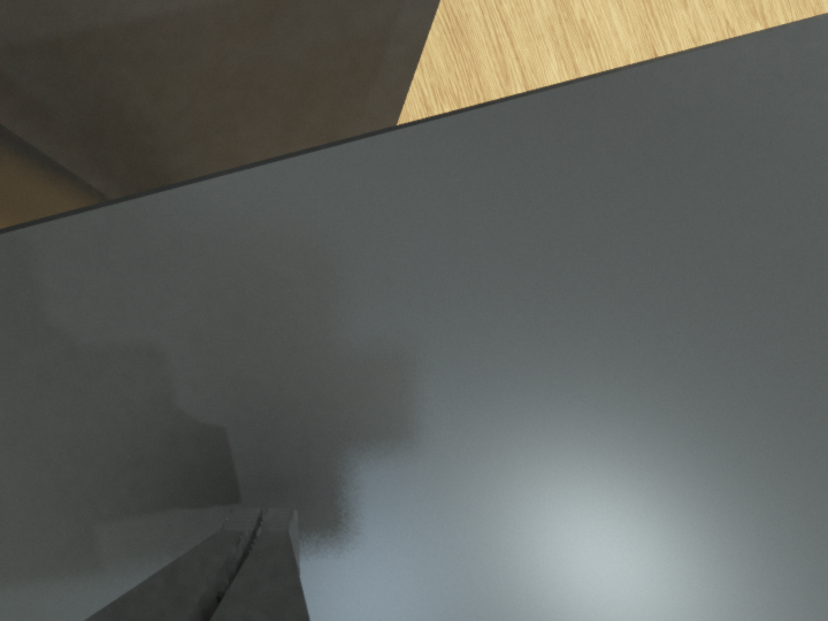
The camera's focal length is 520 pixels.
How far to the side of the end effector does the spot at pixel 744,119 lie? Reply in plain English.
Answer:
The lateral move that lines the hand up with the spot at pixel 744,119 is 0.131 m right.
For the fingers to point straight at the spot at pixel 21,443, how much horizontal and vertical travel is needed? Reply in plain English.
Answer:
To line the gripper up with the spot at pixel 21,443, it should move 0.059 m left and 0.013 m up.
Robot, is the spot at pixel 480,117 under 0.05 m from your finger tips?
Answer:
no
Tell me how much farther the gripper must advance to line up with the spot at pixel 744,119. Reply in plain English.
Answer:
The approach-axis offset between the TCP and the spot at pixel 744,119 is 0.074 m.
